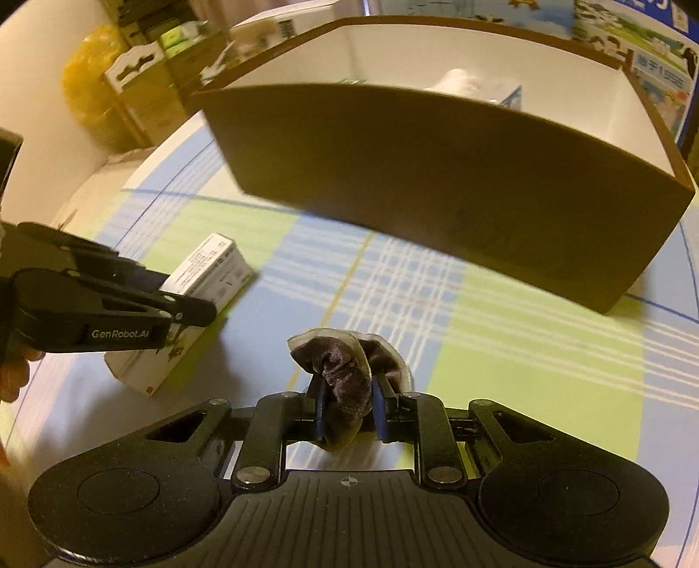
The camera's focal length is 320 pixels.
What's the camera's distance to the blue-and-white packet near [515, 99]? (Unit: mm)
260 mm
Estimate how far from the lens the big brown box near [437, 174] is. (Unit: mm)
171 mm
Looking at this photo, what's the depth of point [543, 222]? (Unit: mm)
154 mm
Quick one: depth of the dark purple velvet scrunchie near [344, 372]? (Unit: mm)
121 mm
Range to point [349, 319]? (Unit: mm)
213 mm
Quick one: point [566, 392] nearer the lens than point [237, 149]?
yes
